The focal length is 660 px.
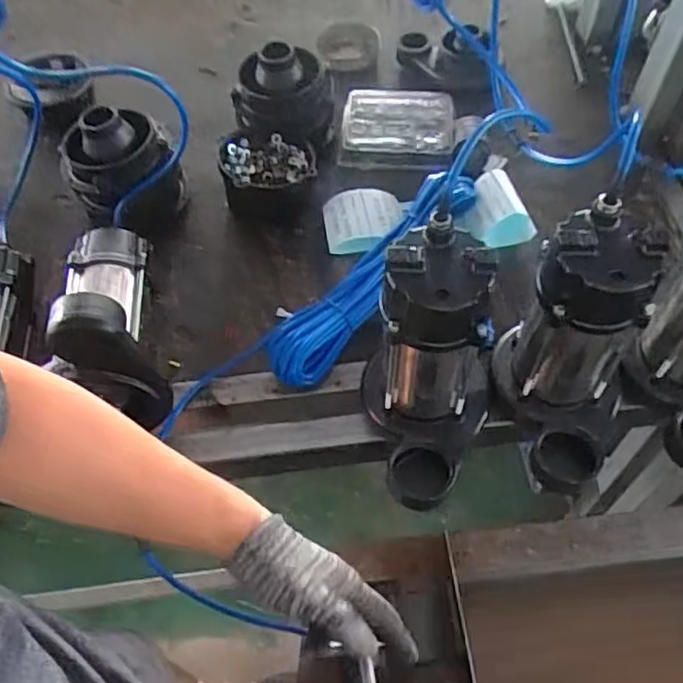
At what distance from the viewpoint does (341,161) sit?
0.925 meters

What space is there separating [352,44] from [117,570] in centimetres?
101.8

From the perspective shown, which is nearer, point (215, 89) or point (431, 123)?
point (431, 123)

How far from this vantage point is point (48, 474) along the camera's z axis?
1.564 ft

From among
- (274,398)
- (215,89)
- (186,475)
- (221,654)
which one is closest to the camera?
(186,475)

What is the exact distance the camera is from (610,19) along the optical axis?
95.3cm

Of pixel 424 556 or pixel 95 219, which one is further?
pixel 95 219

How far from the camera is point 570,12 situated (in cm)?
101.4

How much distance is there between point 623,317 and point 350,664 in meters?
0.372

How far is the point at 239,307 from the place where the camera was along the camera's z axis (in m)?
0.820

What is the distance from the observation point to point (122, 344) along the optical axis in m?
0.613

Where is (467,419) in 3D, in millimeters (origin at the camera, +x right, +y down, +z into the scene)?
(129, 80, 681)

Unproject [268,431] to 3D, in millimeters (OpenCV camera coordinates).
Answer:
(-80, 98, 721)

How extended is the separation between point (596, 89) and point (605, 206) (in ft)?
2.015

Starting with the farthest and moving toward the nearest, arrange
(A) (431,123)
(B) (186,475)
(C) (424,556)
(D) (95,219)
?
(A) (431,123) → (D) (95,219) → (C) (424,556) → (B) (186,475)

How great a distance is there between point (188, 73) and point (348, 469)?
0.872m

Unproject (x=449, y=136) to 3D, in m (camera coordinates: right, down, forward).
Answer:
(0.156, -0.295, 0.955)

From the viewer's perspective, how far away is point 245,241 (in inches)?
34.66

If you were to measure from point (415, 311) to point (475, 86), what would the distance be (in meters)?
0.576

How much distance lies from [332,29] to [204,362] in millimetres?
601

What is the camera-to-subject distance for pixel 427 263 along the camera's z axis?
1.790 ft

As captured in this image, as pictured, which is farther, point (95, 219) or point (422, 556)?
point (95, 219)

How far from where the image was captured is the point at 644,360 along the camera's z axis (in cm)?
69.7
